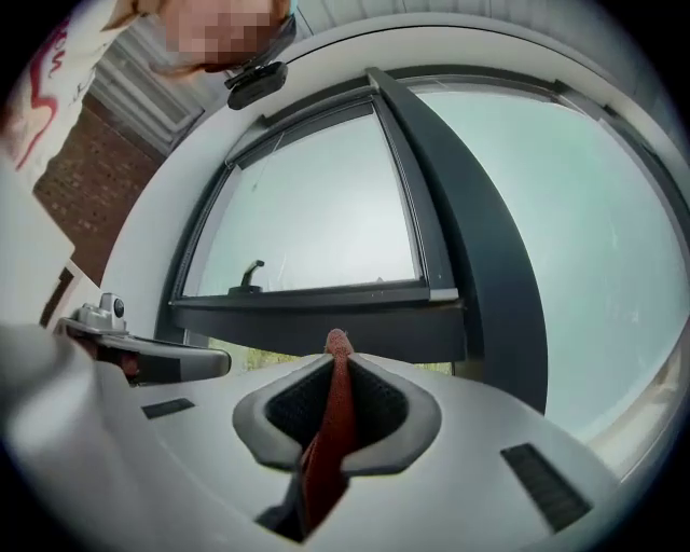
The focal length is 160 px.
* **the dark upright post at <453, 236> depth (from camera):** 18.1 centimeters.
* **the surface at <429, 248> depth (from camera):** 20.5 centimeters.
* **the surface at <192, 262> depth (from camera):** 50.2 centimeters.
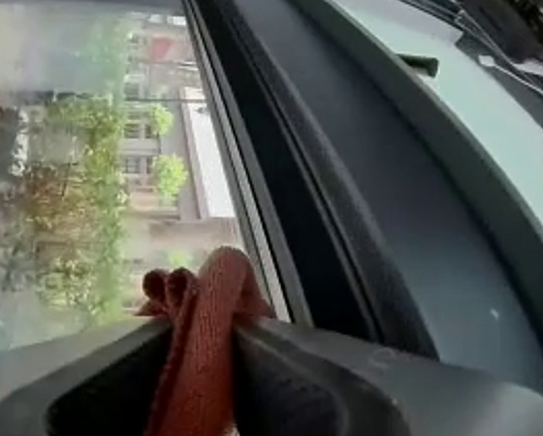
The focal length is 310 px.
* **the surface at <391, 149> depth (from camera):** 14.8 centimeters.
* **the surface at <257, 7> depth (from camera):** 21.2 centimeters.
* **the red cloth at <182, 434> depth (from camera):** 8.0 centimeters.
